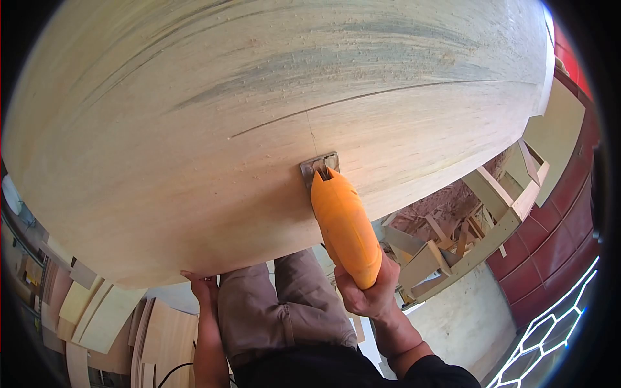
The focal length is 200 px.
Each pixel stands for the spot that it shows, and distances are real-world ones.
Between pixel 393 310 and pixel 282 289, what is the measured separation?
0.38m

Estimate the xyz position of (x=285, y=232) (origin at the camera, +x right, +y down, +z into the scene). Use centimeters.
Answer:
(-3.7, 9.0, 43.5)

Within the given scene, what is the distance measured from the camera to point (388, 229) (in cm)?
166.1

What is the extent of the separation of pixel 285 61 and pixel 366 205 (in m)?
0.35

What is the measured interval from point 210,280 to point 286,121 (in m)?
0.51

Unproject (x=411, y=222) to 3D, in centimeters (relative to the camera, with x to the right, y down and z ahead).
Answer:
(121.7, 34.7, 195.6)

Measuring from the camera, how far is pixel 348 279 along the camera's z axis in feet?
0.75

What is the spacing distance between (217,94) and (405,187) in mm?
445

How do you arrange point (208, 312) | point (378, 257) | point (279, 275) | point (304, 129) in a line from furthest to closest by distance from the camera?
point (279, 275) → point (208, 312) → point (304, 129) → point (378, 257)

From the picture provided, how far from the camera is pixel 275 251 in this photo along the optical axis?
0.49 metres

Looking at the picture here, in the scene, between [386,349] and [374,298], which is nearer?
[374,298]

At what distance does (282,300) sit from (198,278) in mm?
260

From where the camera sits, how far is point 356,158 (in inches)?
12.98

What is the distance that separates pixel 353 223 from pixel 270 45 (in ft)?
0.73

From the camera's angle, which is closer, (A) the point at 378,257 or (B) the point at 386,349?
(A) the point at 378,257

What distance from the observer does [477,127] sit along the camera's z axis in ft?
1.17

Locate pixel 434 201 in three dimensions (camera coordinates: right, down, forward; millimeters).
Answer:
(1428, 102, 1791)

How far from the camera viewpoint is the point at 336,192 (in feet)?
0.83

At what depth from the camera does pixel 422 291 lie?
1.21 m

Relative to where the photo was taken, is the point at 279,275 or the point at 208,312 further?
the point at 279,275

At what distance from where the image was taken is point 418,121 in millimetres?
299

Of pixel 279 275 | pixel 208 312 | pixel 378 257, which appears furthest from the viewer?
pixel 279 275

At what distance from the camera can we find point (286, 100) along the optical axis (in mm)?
231
